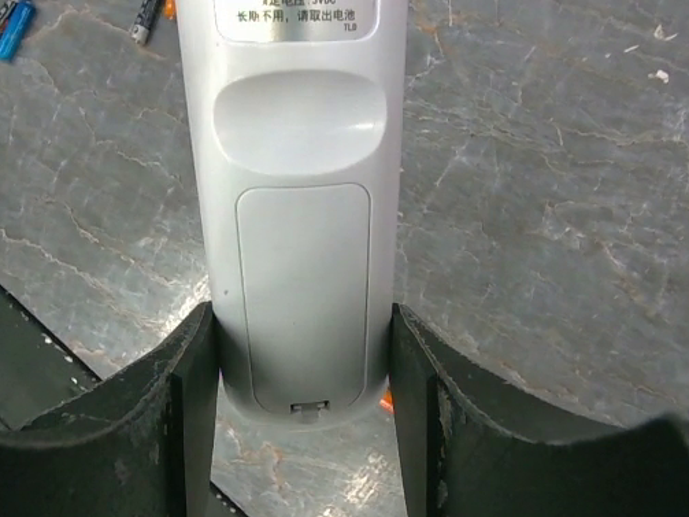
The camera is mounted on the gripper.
**Assess if the spot at pixel column 641, row 155 is at a larger distance from the camera than the spot at pixel column 321, row 172.**
Yes

**What is the true 3D distance from the spot at pixel column 321, row 172 to the spot at pixel column 641, row 155? Round it. Answer in a sentence.**
The segment joining the spot at pixel column 321, row 172 and the spot at pixel column 641, row 155 has a length of 27cm.

**Give me the direct distance from the spot at pixel column 458, row 154 to the spot at pixel column 500, row 77. Round it. Answer in a sentence.**
Taking depth into account, the spot at pixel column 458, row 154 and the spot at pixel column 500, row 77 are 5cm apart.

**I need to know which of the spot at pixel column 458, row 154 and the spot at pixel column 440, row 506 is farther from the camera. Answer in a sentence.**
For the spot at pixel column 458, row 154 versus the spot at pixel column 440, row 506, the deeper object is the spot at pixel column 458, row 154.

**How far away does the spot at pixel column 500, row 77 sit from the point where this was shot? Round it. Answer in a sentence.**
In camera coordinates, the spot at pixel column 500, row 77 has a depth of 32cm.

**In this image, is the spot at pixel column 432, row 270 over 50cm away from the camera?**
No

**Where along the depth axis is the spot at pixel column 645, row 39, counting from the camera? Round it. Answer in a sentence.**
The camera sees the spot at pixel column 645, row 39 at a depth of 31cm.

**distance from the spot at pixel column 645, row 39 to the spot at pixel column 440, row 506? Round it. Answer in a sentence.**
distance from the spot at pixel column 645, row 39 to the spot at pixel column 440, row 506 is roughly 32cm

